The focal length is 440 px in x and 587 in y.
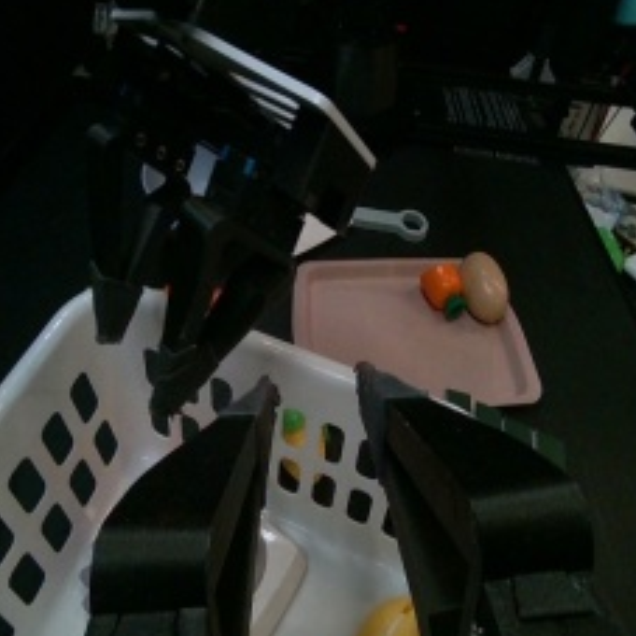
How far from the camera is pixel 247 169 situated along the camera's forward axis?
0.570 feet

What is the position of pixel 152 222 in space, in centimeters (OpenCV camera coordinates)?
(-7.6, -3.3, 20.1)

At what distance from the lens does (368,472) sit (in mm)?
285

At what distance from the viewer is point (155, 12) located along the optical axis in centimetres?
16.8

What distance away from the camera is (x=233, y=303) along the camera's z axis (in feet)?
0.628

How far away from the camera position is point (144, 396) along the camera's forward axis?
12.53 inches

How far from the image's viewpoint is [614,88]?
73.0 cm

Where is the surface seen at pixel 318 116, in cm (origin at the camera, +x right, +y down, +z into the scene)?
(0.0, -5.5, 16.0)

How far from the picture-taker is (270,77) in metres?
0.158

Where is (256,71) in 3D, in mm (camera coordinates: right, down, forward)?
(-22, -67, 158)

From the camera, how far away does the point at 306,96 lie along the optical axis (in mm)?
158

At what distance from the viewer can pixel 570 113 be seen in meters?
0.728
